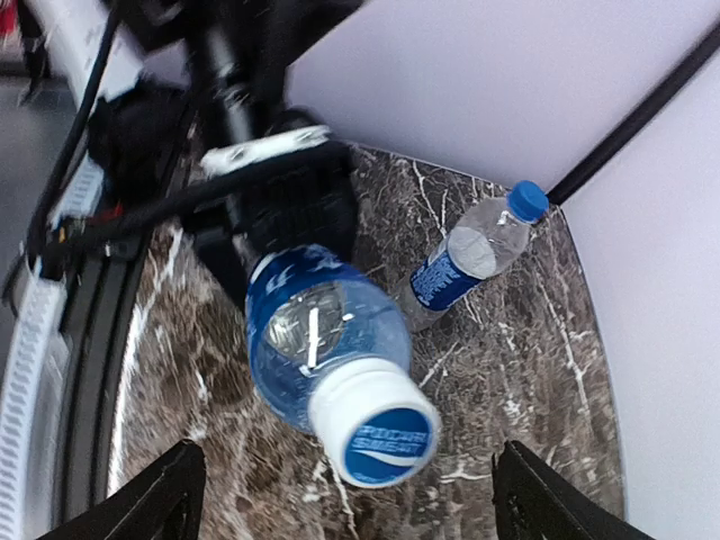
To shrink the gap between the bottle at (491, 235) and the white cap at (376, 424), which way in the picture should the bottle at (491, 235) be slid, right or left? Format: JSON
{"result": "left"}
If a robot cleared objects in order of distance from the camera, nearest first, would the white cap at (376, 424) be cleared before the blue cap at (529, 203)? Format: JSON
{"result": "yes"}
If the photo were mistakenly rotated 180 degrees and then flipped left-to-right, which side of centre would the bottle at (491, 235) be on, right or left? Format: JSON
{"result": "right"}
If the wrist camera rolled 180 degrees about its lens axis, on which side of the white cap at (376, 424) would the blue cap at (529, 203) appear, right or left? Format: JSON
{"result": "left"}
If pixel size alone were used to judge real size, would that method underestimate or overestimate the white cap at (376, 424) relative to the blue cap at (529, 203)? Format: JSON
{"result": "overestimate"}
